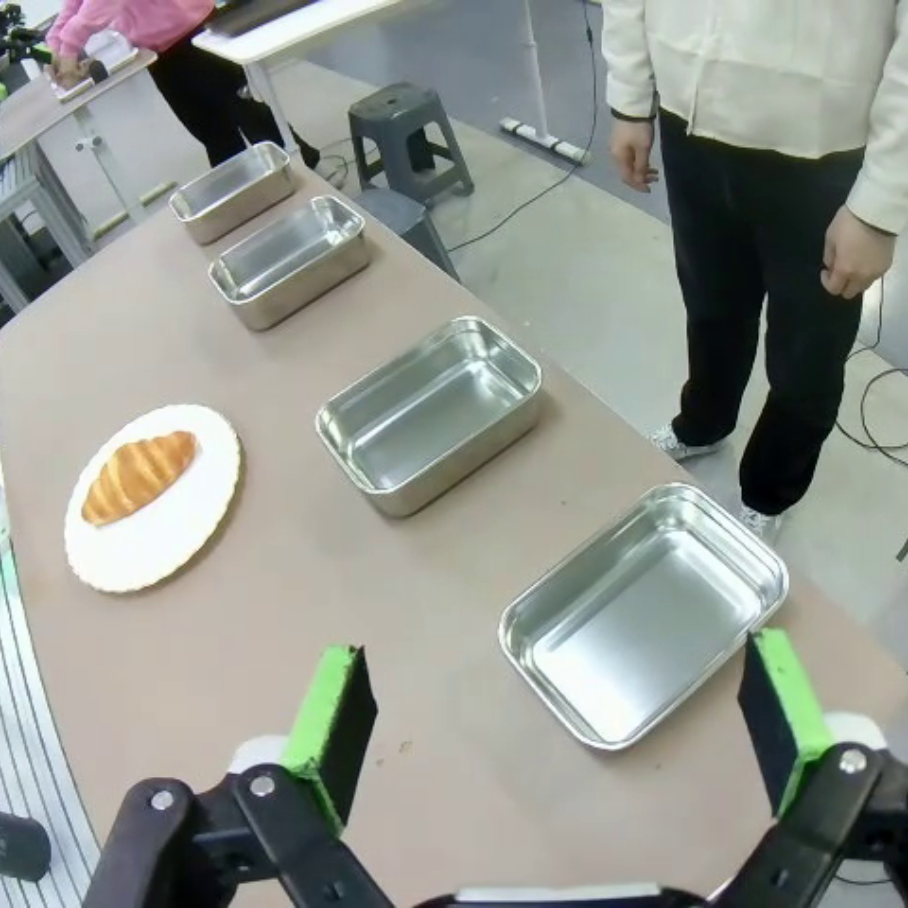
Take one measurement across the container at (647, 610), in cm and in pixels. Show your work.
Physical span ~ 13.0 cm
Edges: (585, 543), (704, 678)
Span in the image = sqrt((704 - 585)**2 + (678 - 543)**2) = 180 px
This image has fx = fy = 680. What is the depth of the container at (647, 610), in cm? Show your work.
Depth = focal length * physical span / span in the image = 680 * 13.0 / 180 = 49.1 cm
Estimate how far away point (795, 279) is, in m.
0.91
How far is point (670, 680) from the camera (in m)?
0.46
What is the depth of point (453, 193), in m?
2.46
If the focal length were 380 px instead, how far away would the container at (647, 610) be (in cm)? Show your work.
Depth = focal length * physical span / span in the image = 380 * 13.0 / 180 = 27.4 cm
